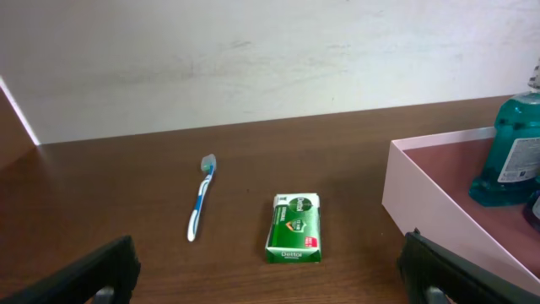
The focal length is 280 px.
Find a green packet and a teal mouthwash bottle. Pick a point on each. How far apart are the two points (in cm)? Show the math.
Green packet: at (293, 241), depth: about 28.0 cm
Teal mouthwash bottle: at (504, 185), depth: about 30.3 cm
Difference in the image plane: about 24.5 cm
Depth difference = 30.3 - 28.0 = 2.3 cm
Total distance = sqrt(difference in the image plane^2 + depth difference^2) = sqrt(24.5^2 + 2.3^2) = 24.6 cm
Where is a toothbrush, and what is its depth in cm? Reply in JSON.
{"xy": [208, 165], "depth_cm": 46.2}
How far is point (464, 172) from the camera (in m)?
0.337
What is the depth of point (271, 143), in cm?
52.7
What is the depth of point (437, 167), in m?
0.327
